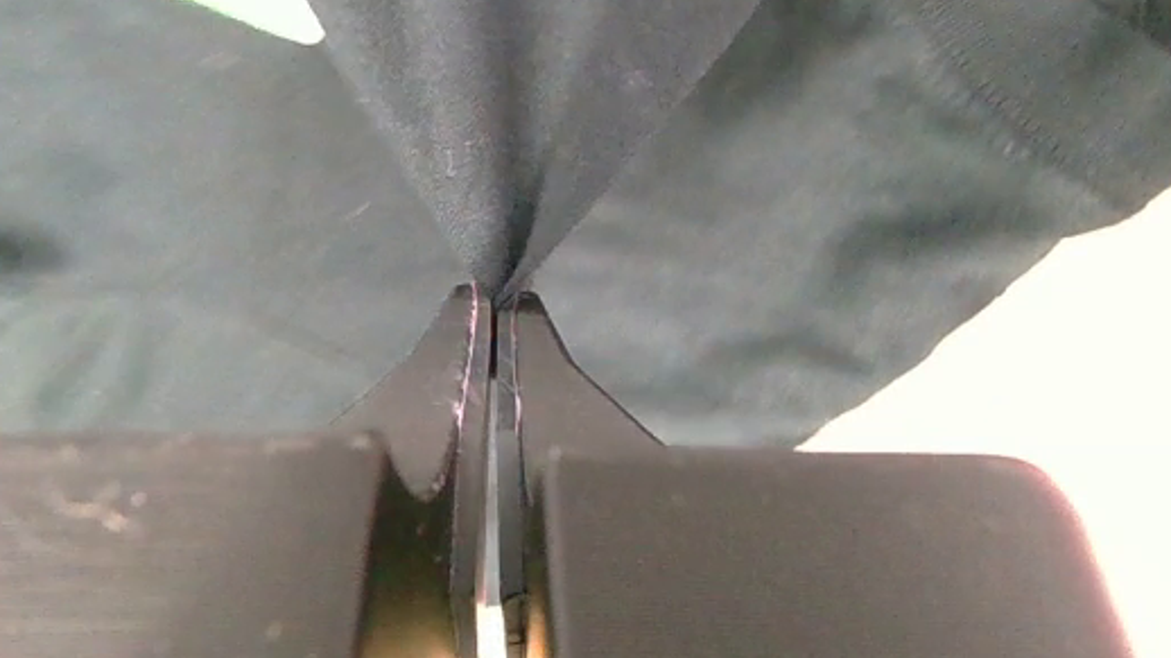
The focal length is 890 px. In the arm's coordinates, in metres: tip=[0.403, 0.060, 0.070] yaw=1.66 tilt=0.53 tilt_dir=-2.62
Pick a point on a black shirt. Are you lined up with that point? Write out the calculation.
Black shirt: pixel (498, 66)
Going straight down, the gripper lands at: (558, 187)
Gap right in the picture ≈ -0.005 m
Gap up in the picture ≈ 0.036 m
Picture right, in the arm's axes = (cos(yaw), sin(yaw)) = (cos(1.66), sin(1.66)) = (-0.089, 0.996)
Picture up, in the arm's axes = (-sin(yaw), cos(yaw)) = (-0.996, -0.089)
Move = gap right × picture right + gap up × picture up = -0.005 × (-0.089, 0.996) + 0.036 × (-0.996, -0.089) = (-0.035, -0.008) m
New position = tip + move = (0.403, 0.060) + (-0.035, -0.008) = (0.368, 0.052) m
Distance to move = √((-0.035)² + (-0.008)²) = 0.036 m
Lined up (within 0.02 m)? 0.036 ≥ 0.02, so no
